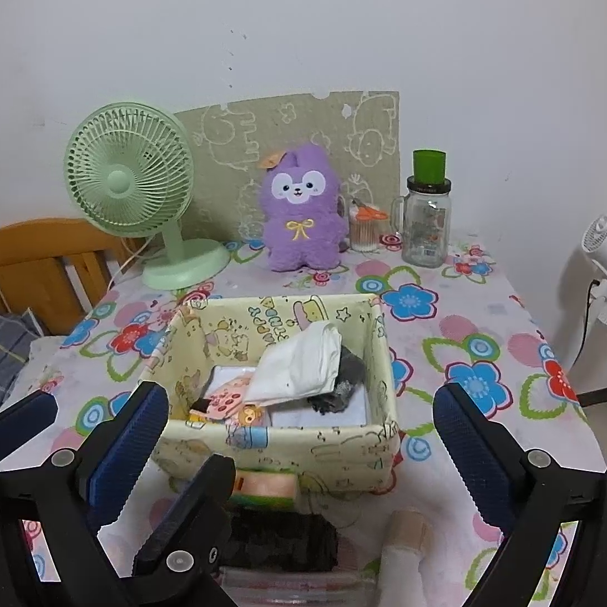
1. teleop here, will the purple plush toy at (307, 229) fit between the pads at 0.2 m open?
Yes.
2. Work out whether the green desk fan at (128, 157) or the purple plush toy at (307, 229) is the more distant one. Answer in a sentence.
That would be the purple plush toy.
3. Of the green lid at (427, 160) and the white cloth at (297, 367), which lies nearer to the camera? Answer in a sentence.
The nearer one is the white cloth.
4. How far is the green lid at (427, 160) located from the white cloth at (297, 367)? Tell me briefly.
roughly 0.366 m
